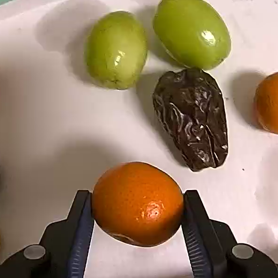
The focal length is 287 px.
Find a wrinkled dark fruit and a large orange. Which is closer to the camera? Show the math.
Wrinkled dark fruit: at (192, 118), depth ≈ 13.6 cm
Large orange: at (138, 203), depth ≈ 9.8 cm
Depths: 9.8 < 13.6
Closer: large orange
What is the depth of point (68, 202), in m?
0.16
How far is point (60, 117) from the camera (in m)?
0.17
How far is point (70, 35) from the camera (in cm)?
19.2
